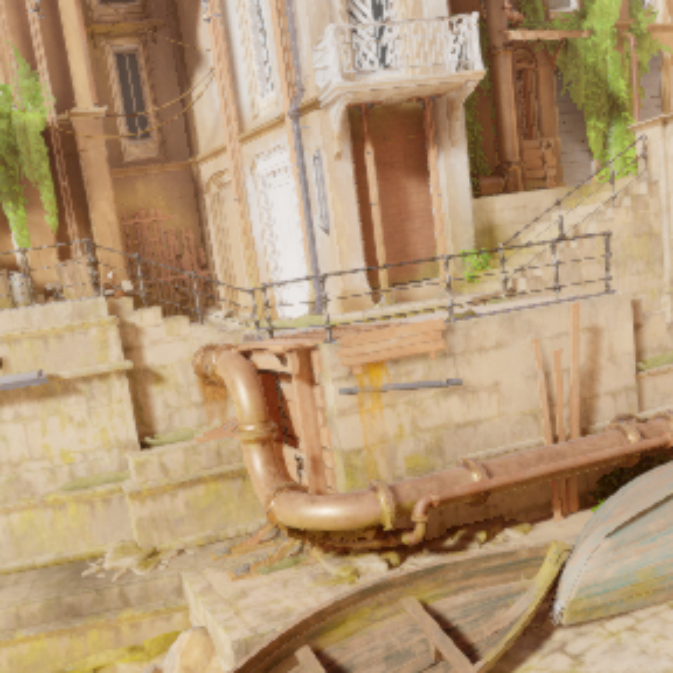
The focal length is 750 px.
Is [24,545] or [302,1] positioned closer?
[24,545]

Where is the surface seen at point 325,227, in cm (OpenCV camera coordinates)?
(-33, -228, 1689)

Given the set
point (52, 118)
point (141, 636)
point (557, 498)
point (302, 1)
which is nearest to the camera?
point (141, 636)

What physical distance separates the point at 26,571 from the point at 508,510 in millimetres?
8259

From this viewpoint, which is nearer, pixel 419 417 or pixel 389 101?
pixel 419 417

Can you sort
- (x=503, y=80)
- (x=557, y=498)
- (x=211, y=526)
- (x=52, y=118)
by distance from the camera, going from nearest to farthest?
(x=557, y=498), (x=211, y=526), (x=52, y=118), (x=503, y=80)

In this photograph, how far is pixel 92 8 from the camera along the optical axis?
20.4 m

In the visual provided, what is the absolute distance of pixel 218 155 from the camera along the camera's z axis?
20.0 meters

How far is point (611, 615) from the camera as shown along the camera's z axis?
31.6ft

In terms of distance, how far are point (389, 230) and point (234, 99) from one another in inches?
215

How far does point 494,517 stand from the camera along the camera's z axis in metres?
11.9

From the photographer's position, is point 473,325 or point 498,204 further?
point 498,204

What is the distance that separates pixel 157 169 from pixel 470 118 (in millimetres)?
8299

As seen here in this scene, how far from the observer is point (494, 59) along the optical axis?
20.6 meters

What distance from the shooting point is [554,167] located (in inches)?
890

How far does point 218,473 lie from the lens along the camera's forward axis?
42.1ft

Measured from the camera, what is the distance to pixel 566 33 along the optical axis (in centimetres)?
2082

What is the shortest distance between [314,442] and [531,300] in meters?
5.52

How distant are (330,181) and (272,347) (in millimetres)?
6708

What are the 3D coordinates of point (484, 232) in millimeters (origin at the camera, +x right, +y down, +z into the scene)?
(3313, -2288, 18367)

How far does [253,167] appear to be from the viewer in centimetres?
1905

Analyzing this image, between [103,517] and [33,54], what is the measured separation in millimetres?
11786

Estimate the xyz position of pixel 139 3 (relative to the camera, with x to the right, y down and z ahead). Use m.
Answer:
(-5.50, -8.92, 21.03)
